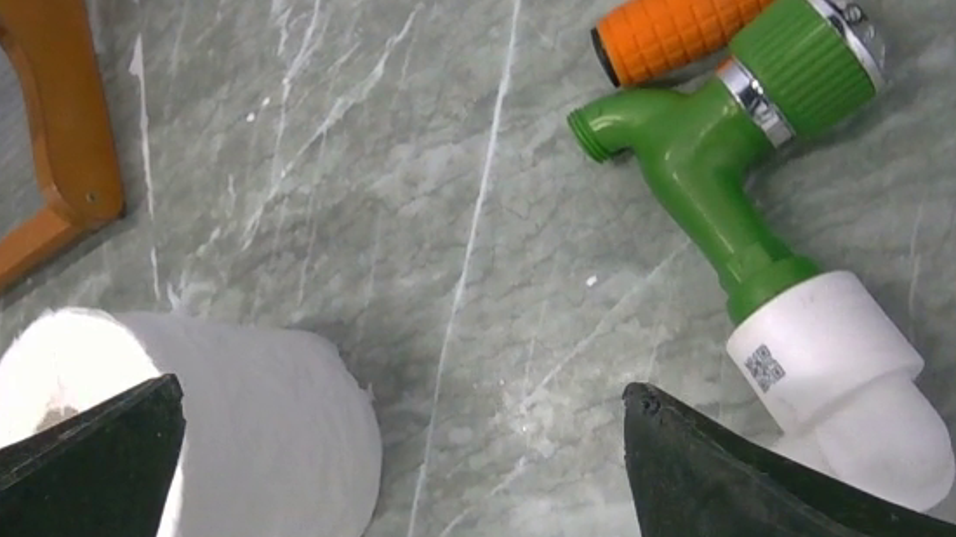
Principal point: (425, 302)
Express the green tap fitting's location in a fingertip-centered frame whose axes match the camera (x right, y down, z forward). Units: centimetres.
=> (10.6, -7.9, 5.3)
How far and in which direction is the orange handle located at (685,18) from the gripper's fingertips? Give it as x, y, z in centimetres using camera axes x right, y down, z forward.
=> (8.5, -10.5, 7.9)
Taking the point where the gripper's fingers meet when closed as the origin, give the x, y, z location of the plain white paper towel roll in centimetres along the camera axes, x right, y down, z forward.
=> (-4.2, 3.9, 9.0)
